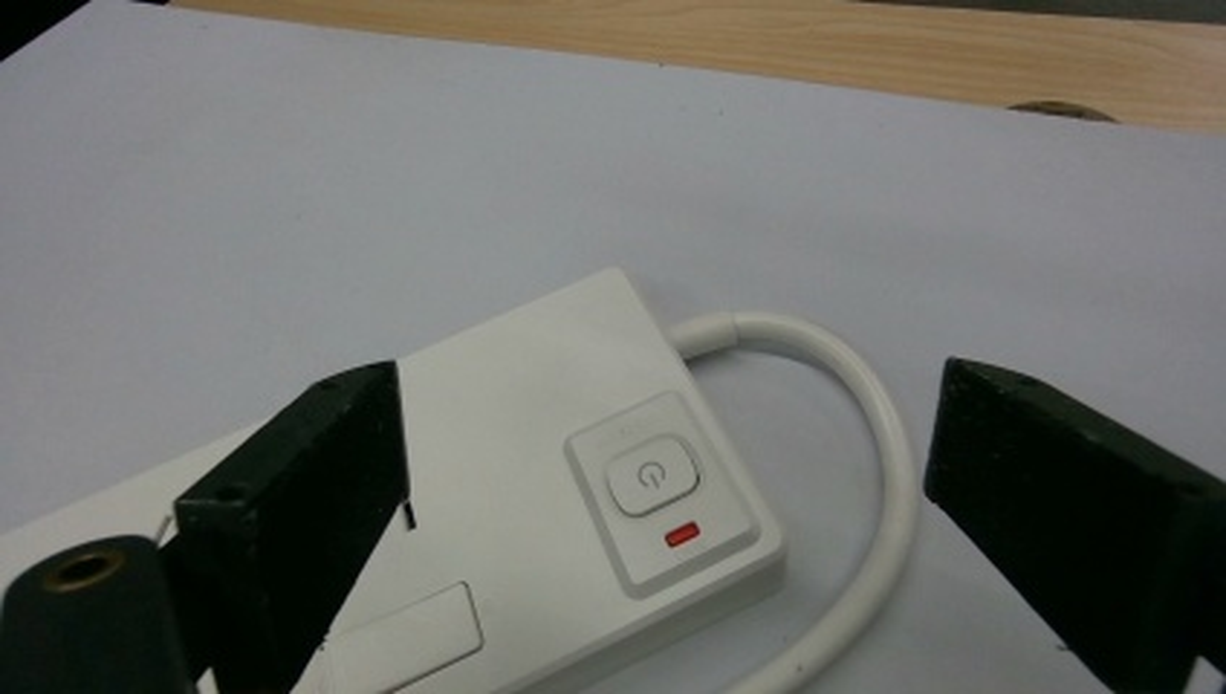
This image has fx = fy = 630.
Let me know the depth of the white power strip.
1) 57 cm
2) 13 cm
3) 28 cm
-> 2
